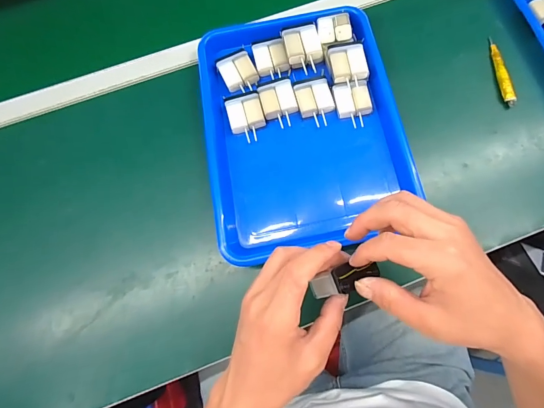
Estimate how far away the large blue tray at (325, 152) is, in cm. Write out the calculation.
Opposite edges: (291, 16), (343, 246)
Physical span across the view: about 31.4 cm
Span in the image = sqrt((343 - 291)^2 + (246 - 16)^2) = 236 px
Focal length: about 330 px
Depth = focal length * physical span / span in the image = 330 * 31.4 / 236 = 43.9 cm
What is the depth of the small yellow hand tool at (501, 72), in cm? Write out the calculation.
Opposite edges: (489, 38), (512, 106)
Physical span across the view: about 10.4 cm
Span in the image = sqrt((512 - 489)^2 + (106 - 38)^2) = 72 px
Depth = focal length * physical span / span in the image = 330 * 10.4 / 72 = 47.7 cm
